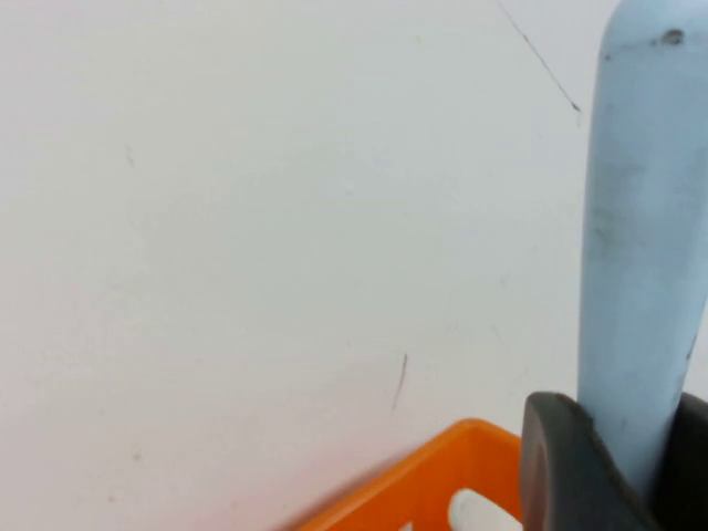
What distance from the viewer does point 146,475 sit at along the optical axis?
253 millimetres

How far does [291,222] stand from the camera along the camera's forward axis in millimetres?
262

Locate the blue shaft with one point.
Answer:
(644,254)

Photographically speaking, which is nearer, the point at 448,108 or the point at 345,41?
the point at 345,41

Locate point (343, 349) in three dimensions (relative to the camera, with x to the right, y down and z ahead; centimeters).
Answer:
(-0.3, 3.3, 29.8)

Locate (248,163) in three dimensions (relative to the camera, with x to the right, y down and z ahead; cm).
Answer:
(-3.7, -4.1, 24.2)

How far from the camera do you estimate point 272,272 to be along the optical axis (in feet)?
0.863

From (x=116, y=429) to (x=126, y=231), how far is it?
73mm

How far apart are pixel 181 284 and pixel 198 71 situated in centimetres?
7.4

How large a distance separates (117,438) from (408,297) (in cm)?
14.2

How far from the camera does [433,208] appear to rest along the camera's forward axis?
0.308m

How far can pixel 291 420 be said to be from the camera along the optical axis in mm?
290

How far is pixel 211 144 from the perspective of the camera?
0.232 m

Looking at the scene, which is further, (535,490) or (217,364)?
(217,364)

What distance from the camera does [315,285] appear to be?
27.8cm

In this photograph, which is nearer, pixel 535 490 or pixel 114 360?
pixel 535 490

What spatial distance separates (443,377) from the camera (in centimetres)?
34.7

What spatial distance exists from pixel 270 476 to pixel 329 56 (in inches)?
6.93
